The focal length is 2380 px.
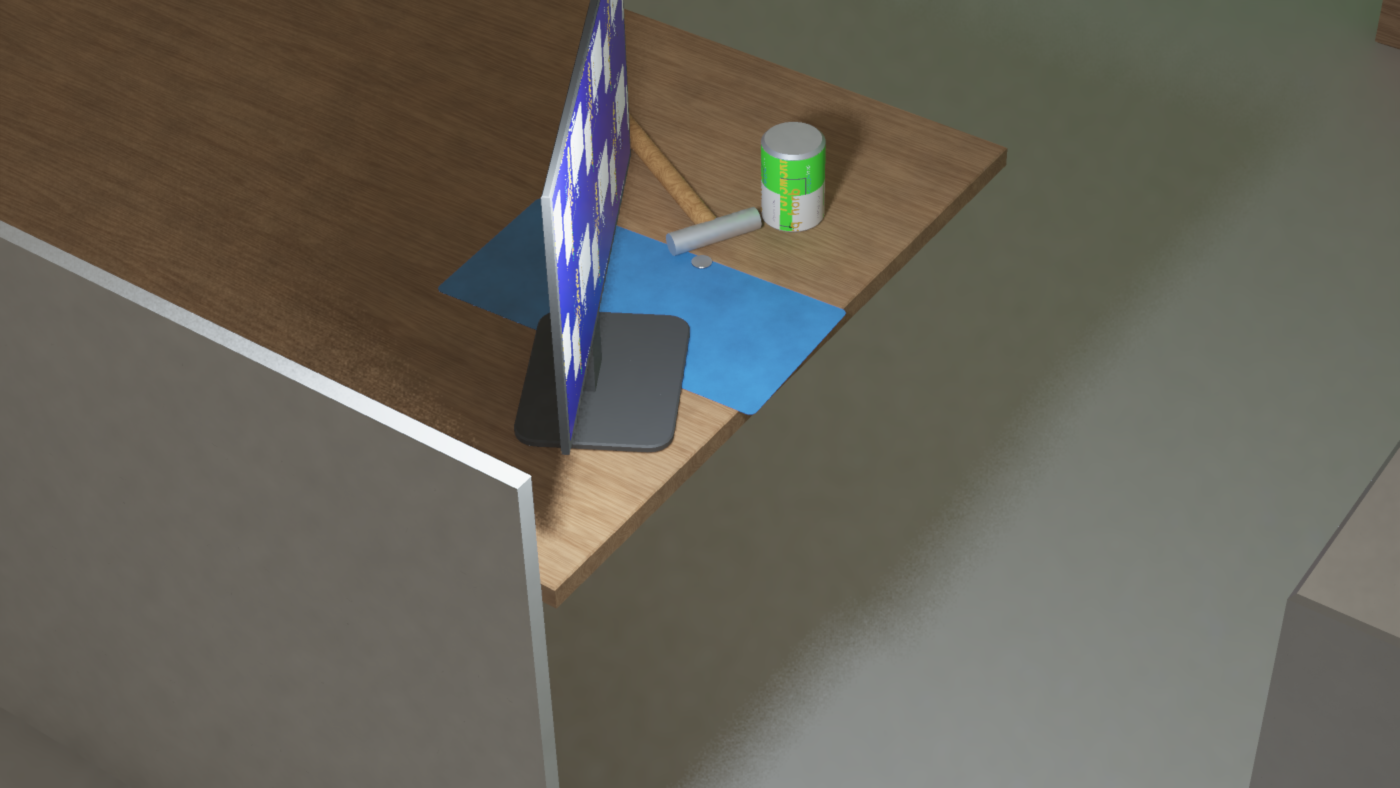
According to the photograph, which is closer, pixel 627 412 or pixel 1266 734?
pixel 1266 734

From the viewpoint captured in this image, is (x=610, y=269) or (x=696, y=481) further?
(x=696, y=481)

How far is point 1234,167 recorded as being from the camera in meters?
4.104

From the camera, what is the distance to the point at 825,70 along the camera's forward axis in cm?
435.6

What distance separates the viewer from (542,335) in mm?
2629

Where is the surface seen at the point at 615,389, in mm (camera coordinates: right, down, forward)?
(-91, -5, 2557)

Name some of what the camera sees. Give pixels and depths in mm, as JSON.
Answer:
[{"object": "monitor", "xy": [577, 268], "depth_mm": 2301}]

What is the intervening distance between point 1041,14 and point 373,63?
1.795 m

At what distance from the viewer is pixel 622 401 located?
2.542 m

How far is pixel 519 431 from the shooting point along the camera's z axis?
8.234 feet

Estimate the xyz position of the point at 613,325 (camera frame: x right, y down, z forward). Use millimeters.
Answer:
(-96, -76, 2639)

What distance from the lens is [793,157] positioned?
8.876 ft

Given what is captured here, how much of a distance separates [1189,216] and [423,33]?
1.487m

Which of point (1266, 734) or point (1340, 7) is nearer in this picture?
point (1266, 734)

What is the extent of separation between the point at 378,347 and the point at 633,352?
0.285m

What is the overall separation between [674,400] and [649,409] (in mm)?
30

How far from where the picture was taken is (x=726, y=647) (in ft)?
10.771

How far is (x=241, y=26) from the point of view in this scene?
314.0cm
